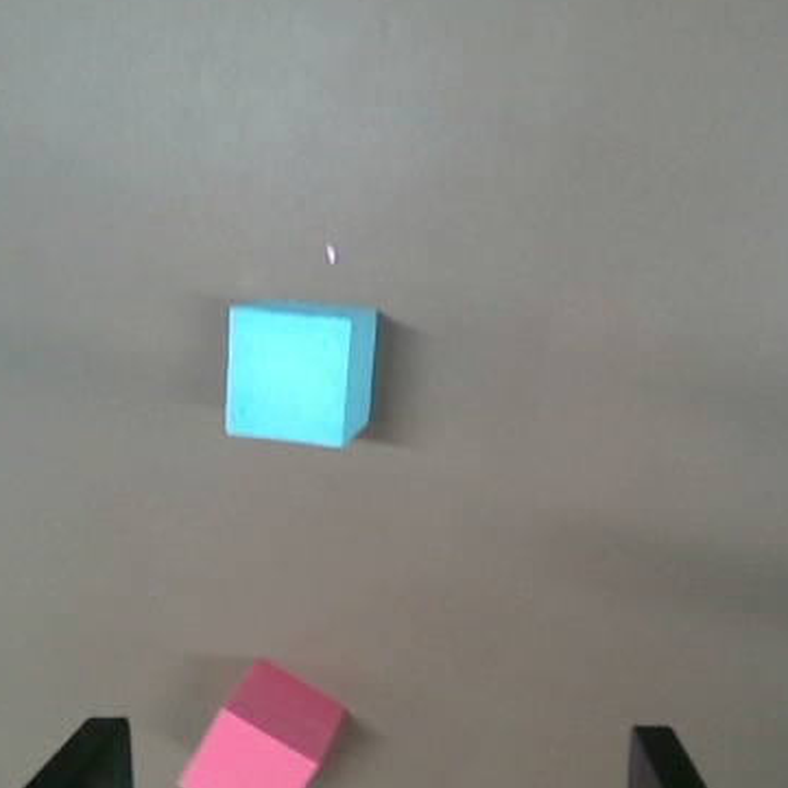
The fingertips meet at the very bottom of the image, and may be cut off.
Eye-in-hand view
Tell me if the tool tip is pointed at the light-blue cube located at x=300, y=374 with no more than 0.04 meters of miss.
A) No B) Yes
Answer:
A
Give the horizontal offset in the image from the fingertips to the red cube located at x=258, y=747.
A) right 0.086 meters B) left 0.086 meters
Answer:
B
Camera-to-light-blue cube located at x=300, y=374 range?
A) 0.847 meters B) 0.188 meters C) 0.088 meters D) 0.399 meters
Answer:
D
Tool tip moves 0.5 meters along its heading. Still short of the red cube located at x=258, y=747 afterwards?
A) Yes B) No
Answer:
B
